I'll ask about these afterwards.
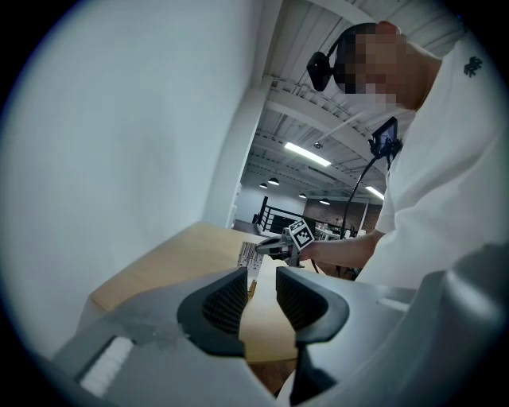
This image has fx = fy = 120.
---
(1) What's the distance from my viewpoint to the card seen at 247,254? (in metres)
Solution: 0.41
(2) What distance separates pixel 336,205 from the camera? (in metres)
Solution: 3.71
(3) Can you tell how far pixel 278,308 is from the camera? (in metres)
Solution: 0.34
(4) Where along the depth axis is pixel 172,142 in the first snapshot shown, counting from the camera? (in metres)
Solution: 0.40
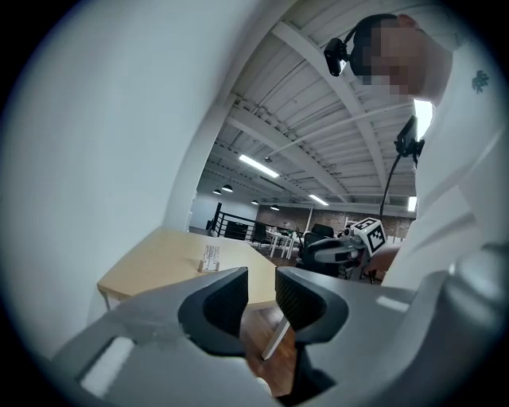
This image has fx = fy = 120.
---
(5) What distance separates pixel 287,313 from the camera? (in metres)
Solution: 0.08
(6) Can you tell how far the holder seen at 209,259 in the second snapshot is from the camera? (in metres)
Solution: 0.56
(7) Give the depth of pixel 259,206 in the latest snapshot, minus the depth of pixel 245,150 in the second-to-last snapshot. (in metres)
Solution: 3.33
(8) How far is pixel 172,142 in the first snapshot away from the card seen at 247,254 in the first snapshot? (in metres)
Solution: 0.53
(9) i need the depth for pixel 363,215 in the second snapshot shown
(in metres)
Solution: 3.47
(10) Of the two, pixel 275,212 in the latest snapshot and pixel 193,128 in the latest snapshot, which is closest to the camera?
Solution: pixel 193,128 in the latest snapshot
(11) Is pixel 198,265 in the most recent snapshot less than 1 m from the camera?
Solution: Yes.
